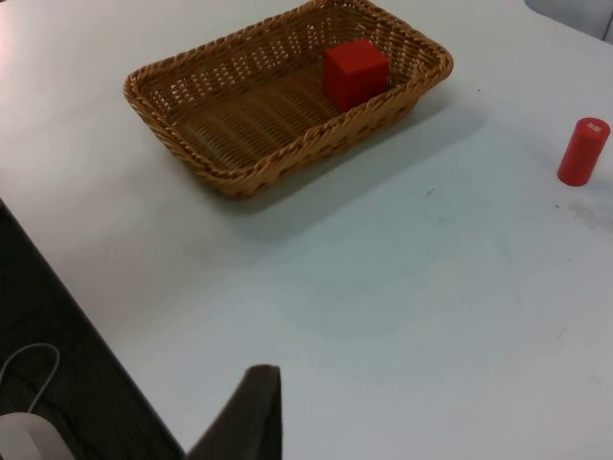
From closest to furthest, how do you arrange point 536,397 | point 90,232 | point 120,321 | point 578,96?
point 536,397 → point 120,321 → point 90,232 → point 578,96

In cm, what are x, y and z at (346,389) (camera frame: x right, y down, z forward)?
(2.9, 10.3, 42.0)

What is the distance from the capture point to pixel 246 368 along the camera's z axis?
0.432 metres

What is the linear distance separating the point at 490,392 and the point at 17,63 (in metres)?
0.652

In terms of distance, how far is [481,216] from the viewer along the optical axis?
531 mm

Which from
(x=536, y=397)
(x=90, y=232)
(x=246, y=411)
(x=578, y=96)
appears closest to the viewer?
(x=246, y=411)

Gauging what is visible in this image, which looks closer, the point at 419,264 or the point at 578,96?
the point at 419,264

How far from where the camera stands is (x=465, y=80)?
0.670 meters

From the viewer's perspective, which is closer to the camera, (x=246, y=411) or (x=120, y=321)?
(x=246, y=411)

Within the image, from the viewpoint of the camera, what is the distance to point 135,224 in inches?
20.98

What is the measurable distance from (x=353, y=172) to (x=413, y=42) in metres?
0.161

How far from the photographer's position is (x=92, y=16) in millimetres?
784

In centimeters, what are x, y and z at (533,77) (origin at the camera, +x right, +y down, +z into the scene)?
(26.0, -19.4, 67.2)

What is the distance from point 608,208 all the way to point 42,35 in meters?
0.692

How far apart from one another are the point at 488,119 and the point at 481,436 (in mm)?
356

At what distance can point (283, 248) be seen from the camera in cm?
51.0

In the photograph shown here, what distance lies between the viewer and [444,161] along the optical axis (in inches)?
22.88

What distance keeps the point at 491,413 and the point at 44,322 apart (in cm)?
128.1

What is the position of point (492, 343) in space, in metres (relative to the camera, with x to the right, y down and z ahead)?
(0.141, 0.073, 0.443)

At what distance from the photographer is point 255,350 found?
443 millimetres

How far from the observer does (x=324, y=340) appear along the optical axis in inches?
17.62

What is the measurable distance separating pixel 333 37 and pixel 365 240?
29.0 cm

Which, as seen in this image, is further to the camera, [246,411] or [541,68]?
[541,68]
